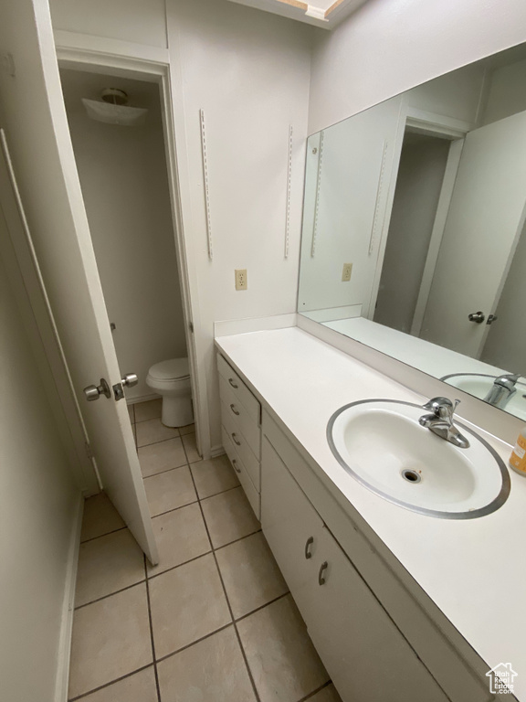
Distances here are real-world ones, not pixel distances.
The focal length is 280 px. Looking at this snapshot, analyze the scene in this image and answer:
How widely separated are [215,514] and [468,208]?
171cm

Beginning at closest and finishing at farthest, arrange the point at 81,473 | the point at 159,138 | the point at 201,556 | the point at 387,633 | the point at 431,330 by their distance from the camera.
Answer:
the point at 387,633
the point at 431,330
the point at 201,556
the point at 81,473
the point at 159,138

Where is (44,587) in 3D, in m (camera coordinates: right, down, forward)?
(-0.70, 0.76, 0.91)

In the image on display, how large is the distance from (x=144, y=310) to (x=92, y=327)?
1641 millimetres

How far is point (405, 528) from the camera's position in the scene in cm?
58

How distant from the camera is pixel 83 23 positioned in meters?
1.02

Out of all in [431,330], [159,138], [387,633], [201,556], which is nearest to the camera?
[387,633]

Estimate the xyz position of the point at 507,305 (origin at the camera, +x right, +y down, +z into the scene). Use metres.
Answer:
(0.73, -0.14, 0.85)

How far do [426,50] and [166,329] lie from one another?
2.23 m

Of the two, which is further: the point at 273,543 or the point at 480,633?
the point at 273,543

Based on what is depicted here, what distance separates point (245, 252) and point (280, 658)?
1696mm

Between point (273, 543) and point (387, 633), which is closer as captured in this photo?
point (387, 633)

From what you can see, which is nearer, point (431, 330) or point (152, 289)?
point (431, 330)

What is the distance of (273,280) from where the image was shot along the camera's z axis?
5.43 ft

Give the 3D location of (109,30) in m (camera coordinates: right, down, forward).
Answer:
(-0.57, -1.18, 1.05)

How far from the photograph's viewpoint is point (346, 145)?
4.41 ft

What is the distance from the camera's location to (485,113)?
83 cm

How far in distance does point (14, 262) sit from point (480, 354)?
1736 millimetres

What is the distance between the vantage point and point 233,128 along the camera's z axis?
1.31 m

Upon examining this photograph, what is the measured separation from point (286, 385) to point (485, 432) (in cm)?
65

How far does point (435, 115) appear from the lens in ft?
3.12

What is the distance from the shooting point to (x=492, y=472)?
2.36 feet

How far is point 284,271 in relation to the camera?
5.47ft
